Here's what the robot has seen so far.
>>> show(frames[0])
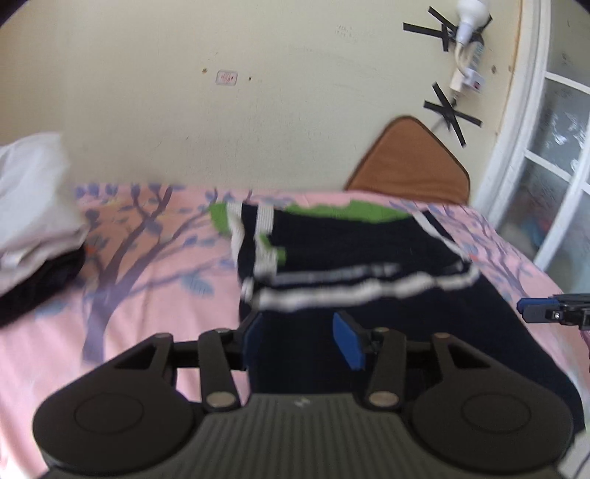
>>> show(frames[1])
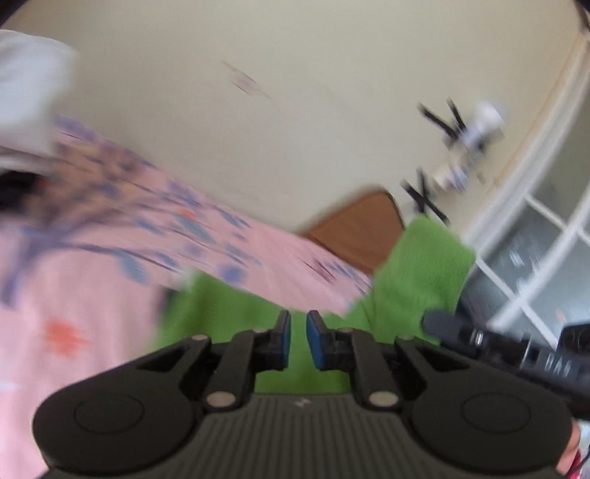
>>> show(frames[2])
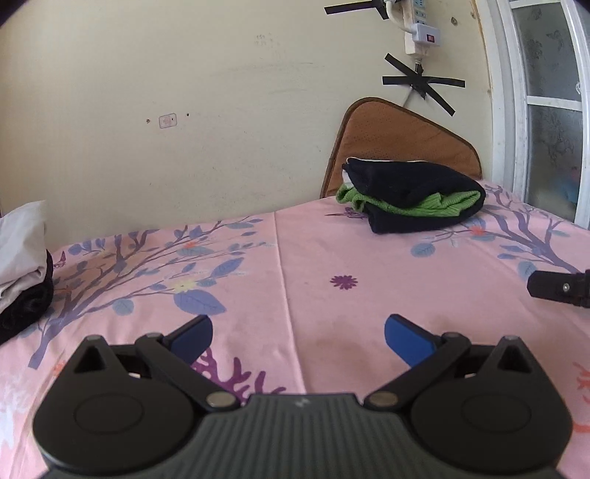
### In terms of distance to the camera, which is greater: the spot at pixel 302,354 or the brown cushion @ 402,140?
brown cushion @ 402,140

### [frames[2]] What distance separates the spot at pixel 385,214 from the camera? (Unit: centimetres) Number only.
34.9

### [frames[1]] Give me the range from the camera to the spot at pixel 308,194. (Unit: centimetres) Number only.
55.0

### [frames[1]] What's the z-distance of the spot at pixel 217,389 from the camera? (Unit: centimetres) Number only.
6.3

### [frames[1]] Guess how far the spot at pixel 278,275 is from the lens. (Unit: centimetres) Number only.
41.5

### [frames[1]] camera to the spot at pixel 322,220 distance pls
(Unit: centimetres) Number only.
58.9

